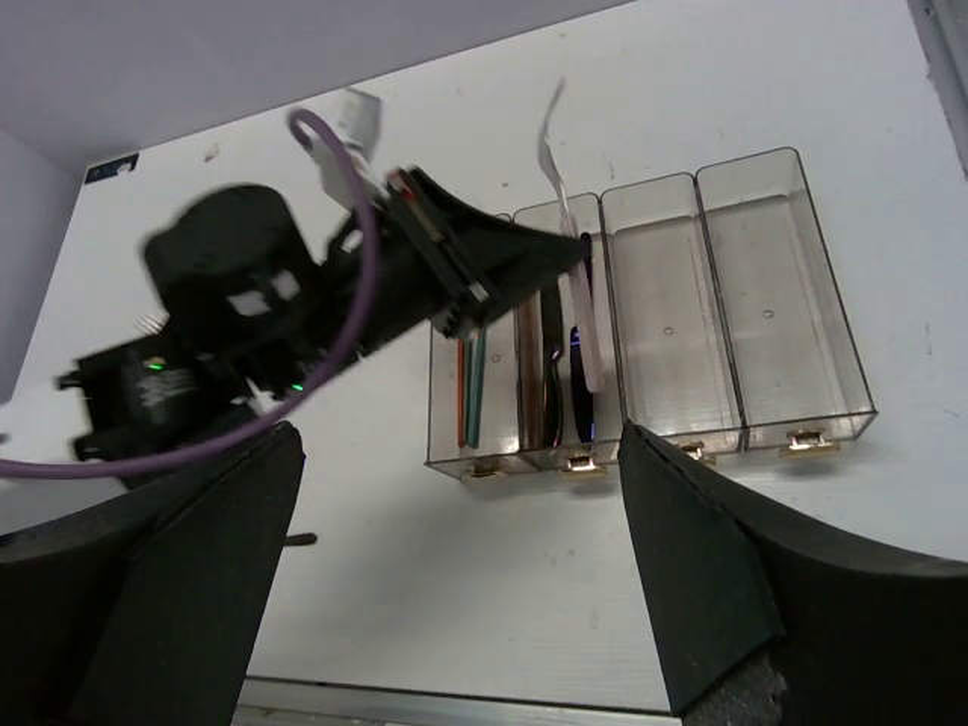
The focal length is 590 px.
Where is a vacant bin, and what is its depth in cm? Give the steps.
Location: (666, 303)
Edges: (616, 318), (714, 299)
Apparent size = √((714 - 616)² + (318 - 299)²) = 100 px
Actual size ≈ 8.3 cm
Depth = focal length · actual size / apparent size = 590 · 8.3 / 100 = 49.0 cm
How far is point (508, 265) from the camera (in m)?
0.360
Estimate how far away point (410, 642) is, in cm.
49.1
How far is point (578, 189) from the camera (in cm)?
59.3
